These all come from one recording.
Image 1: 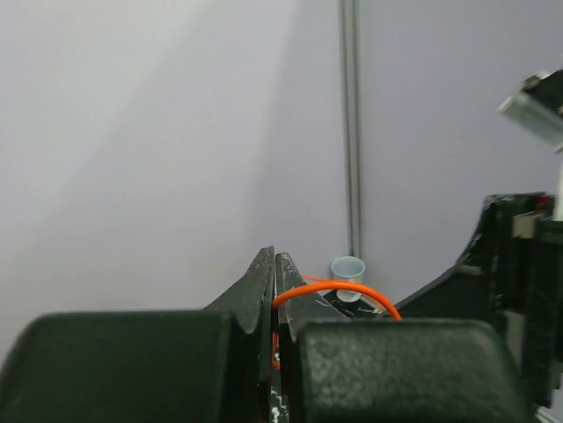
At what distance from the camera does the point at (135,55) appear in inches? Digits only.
19.5

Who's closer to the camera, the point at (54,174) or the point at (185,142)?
point at (54,174)

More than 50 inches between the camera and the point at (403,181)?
No

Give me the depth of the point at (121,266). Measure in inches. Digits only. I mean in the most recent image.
23.0

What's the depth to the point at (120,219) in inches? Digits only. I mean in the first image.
21.9

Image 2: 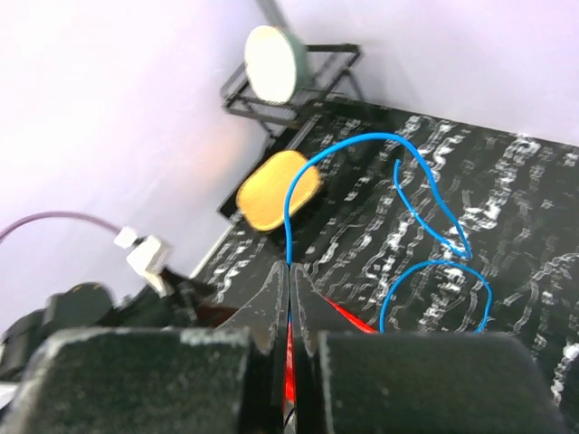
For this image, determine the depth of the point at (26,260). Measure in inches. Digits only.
27.5

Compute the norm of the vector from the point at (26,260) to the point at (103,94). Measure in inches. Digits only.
14.4

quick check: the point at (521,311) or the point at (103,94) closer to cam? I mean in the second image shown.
point at (521,311)

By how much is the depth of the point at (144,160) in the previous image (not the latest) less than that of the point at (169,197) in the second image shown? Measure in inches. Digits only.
11.8

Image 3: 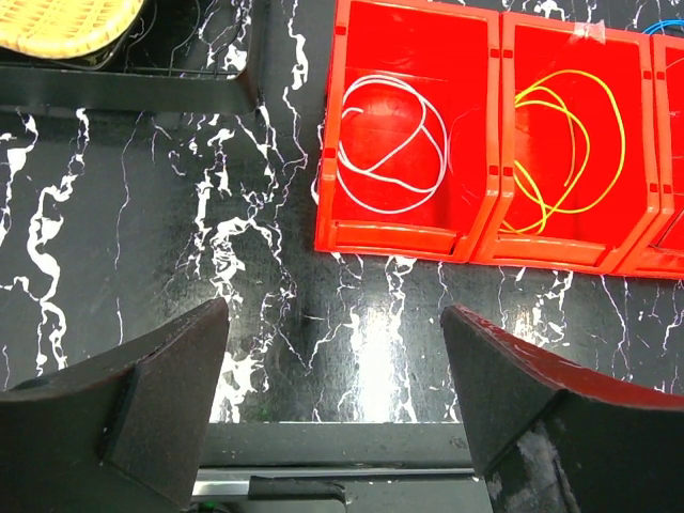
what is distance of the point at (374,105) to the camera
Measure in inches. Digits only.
14.1

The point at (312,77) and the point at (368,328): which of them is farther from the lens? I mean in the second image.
point at (312,77)

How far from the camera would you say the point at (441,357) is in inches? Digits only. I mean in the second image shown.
1.3

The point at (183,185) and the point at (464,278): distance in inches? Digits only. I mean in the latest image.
9.6

